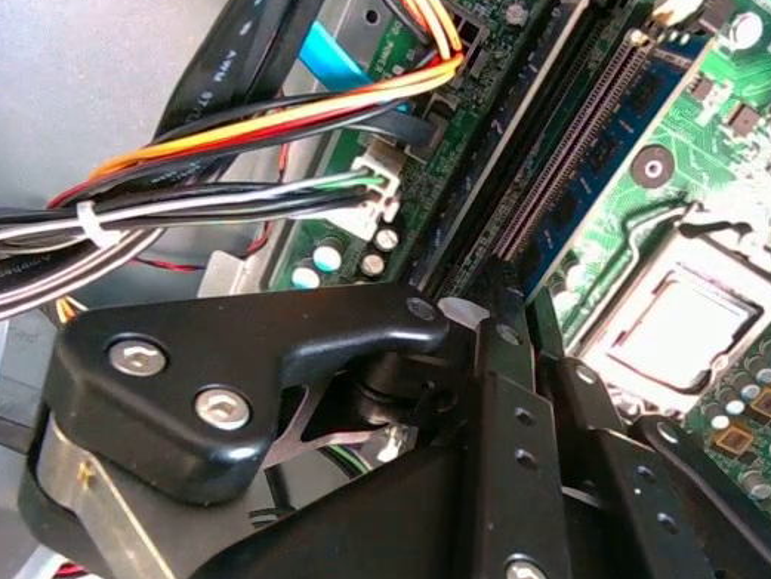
Could you tell me the width of the processor socket?
5.5 cm
